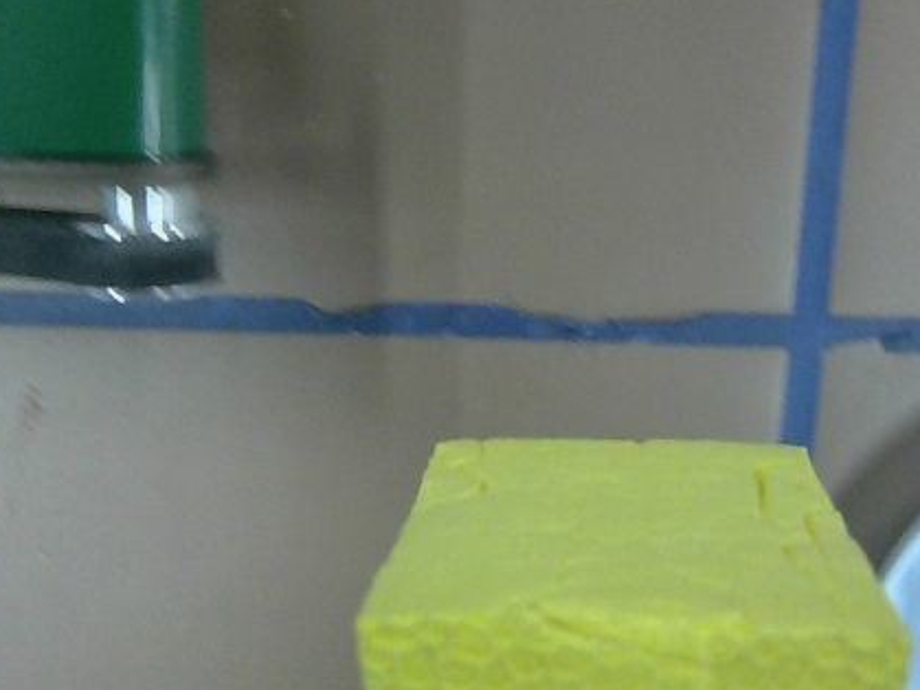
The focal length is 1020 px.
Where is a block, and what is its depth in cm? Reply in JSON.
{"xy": [633, 631], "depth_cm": 10.7}
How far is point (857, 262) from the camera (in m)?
0.27
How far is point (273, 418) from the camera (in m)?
0.28
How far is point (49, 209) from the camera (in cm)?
21.3
